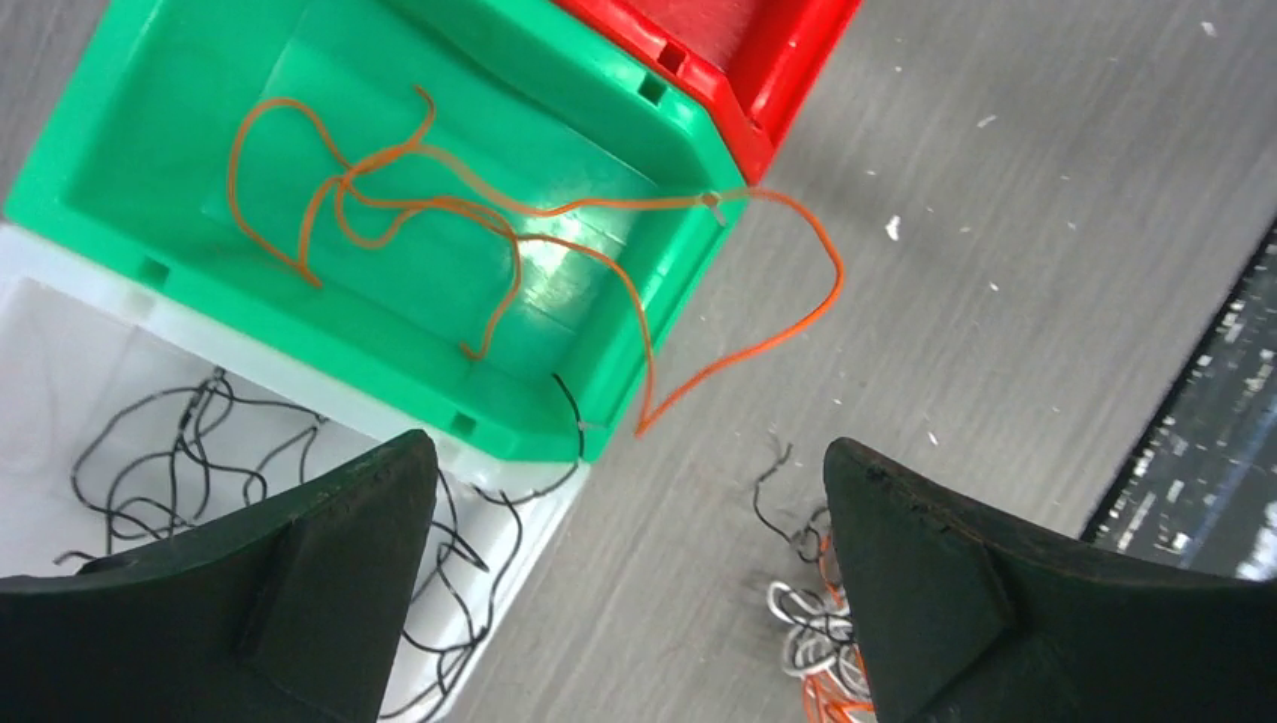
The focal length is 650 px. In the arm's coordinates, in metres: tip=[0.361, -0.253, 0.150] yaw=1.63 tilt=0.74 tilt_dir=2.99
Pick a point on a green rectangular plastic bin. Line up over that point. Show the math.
Green rectangular plastic bin: at (95, 187)
Spot straight below the gripper: (585, 378)
Gap right in the image ≈ -0.133 m
Gap up in the image ≈ 0.061 m
Image right, in the arm's axes = (cos(yaw), sin(yaw)) = (cos(1.63), sin(1.63)) = (-0.059, 0.998)
Image up, in the arm's axes = (-sin(yaw), cos(yaw)) = (-0.998, -0.059)
Move = gap right * image right + gap up * image up = -0.133 * (-0.059, 0.998) + 0.061 * (-0.998, -0.059) = (-0.053, -0.136) m
Goal = tip + move = (0.361, -0.253) + (-0.053, -0.136) = (0.308, -0.389) m
Length of the move = sqrt((-0.053)^2 + (-0.136)^2) = 0.146 m
Already lined up (within 0.02 m)? 0.146 >= 0.02, so no
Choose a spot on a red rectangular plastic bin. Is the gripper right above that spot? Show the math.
Red rectangular plastic bin: at (743, 51)
Spot straight below the gripper: (585, 378)
Gap right in the image ≈ 0.066 m
Gap up in the image ≈ 0.123 m
Image right, in the arm's axes = (cos(yaw), sin(yaw)) = (cos(1.63), sin(1.63)) = (-0.059, 0.998)
Image up, in the arm's axes = (-sin(yaw), cos(yaw)) = (-0.998, -0.059)
Move = gap right * image right + gap up * image up = 0.066 * (-0.059, 0.998) + 0.123 * (-0.998, -0.059) = (-0.127, 0.059) m
Goal = tip + move = (0.361, -0.253) + (-0.127, 0.059) = (0.234, -0.194) m
Length of the move = sqrt((-0.127)^2 + 0.059^2) = 0.140 m
Lined up (within 0.02 m)? 0.140 >= 0.02, so no
